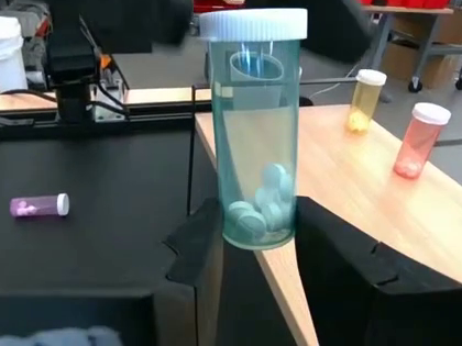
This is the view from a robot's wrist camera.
Question: I'd like to know which is nearer the camera: the pink shelf bottle at 418,140 or the teal bottle at 252,159. Use a full sentence.
Answer: When the pink shelf bottle at 418,140 and the teal bottle at 252,159 are compared by distance to the camera, the closer is the teal bottle.

Question: How long is it, the pink shelf bottle at 418,140, in centimetres? Use a full sentence.
Answer: In the real world, the longest dimension of the pink shelf bottle at 418,140 is about 6.4 cm.

Question: What's the depth of the yellow shelf bottle at 367,99 in this frame, in centimetres? Use a full sentence.
Answer: The yellow shelf bottle at 367,99 appears at a camera distance of 35.0 cm.

